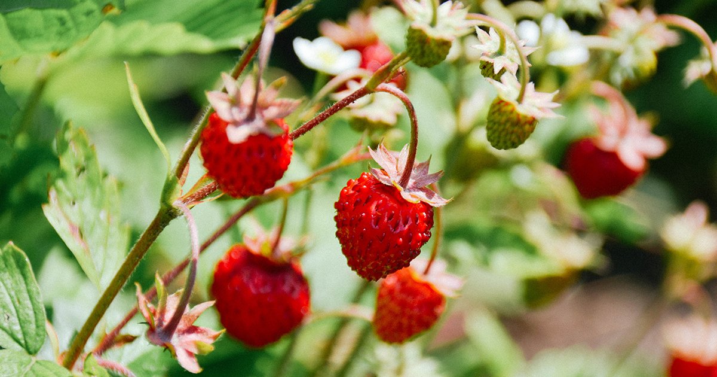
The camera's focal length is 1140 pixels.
[request] Estimate the red strawberry at (386, 216)'s real width, not how big it looks in the image. Use cm.
[reply] 1.4 centimeters
[request] Depth to the thin green stalk at (118, 282), please.
(A) 27.2 centimeters
(B) 8.6 centimeters
(C) 4.8 centimeters
(D) 15.3 centimeters
[reply] (D) 15.3 centimeters
[request] What's the end-to-end length of the curved stem at (226, 226)?
(A) 4.9 centimeters
(B) 13.6 centimeters
(C) 22.5 centimeters
(D) 8.2 centimeters
[reply] (A) 4.9 centimeters
[request] Where along the depth axis is the red strawberry at (386, 216), counting from the camera?
(A) 96.6 centimeters
(B) 15.8 centimeters
(C) 52.8 centimeters
(D) 28.9 centimeters
[reply] (B) 15.8 centimeters
